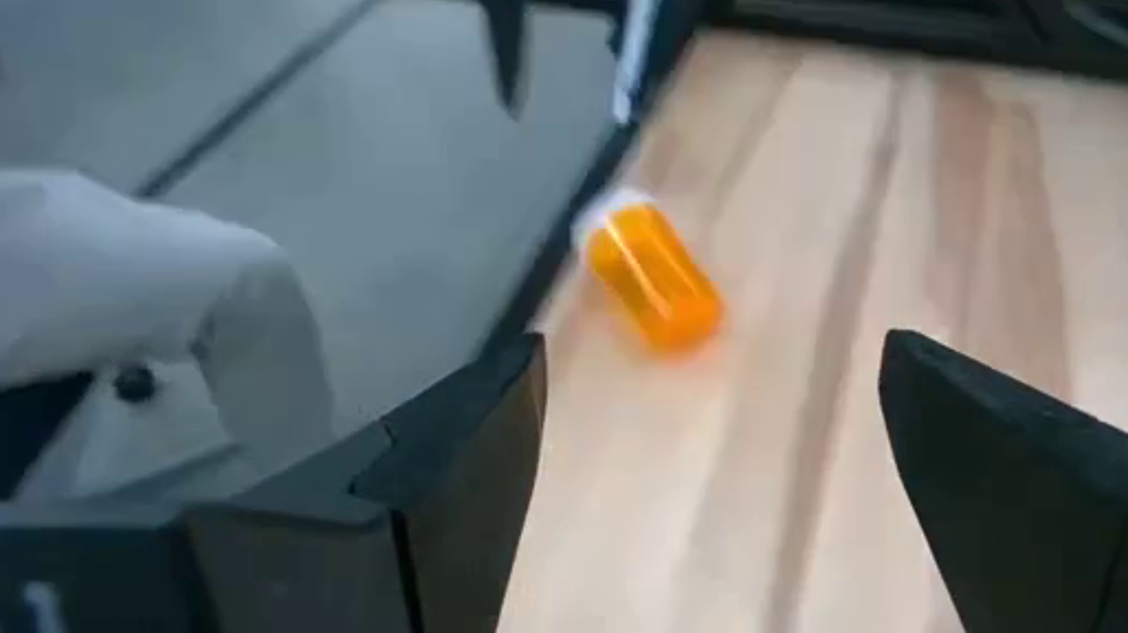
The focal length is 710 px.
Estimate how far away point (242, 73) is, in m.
2.058
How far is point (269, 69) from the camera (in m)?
2.064
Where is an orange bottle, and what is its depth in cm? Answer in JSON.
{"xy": [632, 249], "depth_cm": 31.0}
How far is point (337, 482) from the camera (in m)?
0.061
